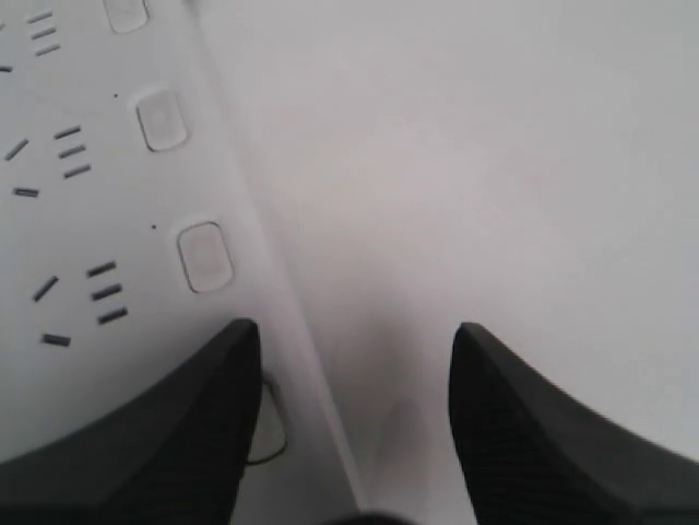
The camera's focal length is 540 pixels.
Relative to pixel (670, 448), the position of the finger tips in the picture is higher.
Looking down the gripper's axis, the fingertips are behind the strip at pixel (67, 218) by 25 mm.
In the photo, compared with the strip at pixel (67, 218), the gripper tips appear lower.
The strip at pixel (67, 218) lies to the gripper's left.
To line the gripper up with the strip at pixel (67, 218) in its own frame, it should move 69 mm left and 32 mm up.
